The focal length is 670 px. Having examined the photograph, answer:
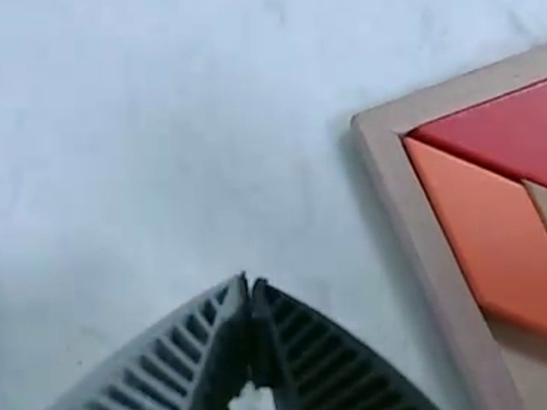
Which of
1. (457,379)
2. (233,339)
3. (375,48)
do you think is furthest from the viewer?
(375,48)

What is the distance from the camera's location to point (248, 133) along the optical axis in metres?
0.181

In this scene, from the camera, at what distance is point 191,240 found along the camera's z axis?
174mm

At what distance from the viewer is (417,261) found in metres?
0.170

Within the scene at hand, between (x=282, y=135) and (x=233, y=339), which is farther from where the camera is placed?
(x=282, y=135)

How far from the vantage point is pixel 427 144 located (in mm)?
175

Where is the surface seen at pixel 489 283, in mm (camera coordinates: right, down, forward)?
(54, 20, 167)

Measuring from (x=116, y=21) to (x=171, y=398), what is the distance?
0.125 meters

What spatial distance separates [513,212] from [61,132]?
121mm

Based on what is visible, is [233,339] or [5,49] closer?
[233,339]

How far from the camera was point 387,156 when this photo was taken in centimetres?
17.4

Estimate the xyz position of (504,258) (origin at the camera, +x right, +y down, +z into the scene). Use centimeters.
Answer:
(5.8, 1.3, 16.8)

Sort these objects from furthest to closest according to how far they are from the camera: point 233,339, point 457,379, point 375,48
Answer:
point 375,48
point 457,379
point 233,339

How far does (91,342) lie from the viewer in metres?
0.167

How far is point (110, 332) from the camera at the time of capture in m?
0.168

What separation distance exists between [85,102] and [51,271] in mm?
46

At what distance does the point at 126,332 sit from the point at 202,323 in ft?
0.205

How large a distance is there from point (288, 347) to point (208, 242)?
6.9 centimetres

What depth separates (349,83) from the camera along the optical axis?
7.31 inches

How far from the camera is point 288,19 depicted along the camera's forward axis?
0.623 feet

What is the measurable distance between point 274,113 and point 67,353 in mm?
81

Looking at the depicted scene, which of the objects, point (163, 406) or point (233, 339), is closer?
point (163, 406)

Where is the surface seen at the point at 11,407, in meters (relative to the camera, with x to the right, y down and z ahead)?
(-0.062, 0.048, 0.163)
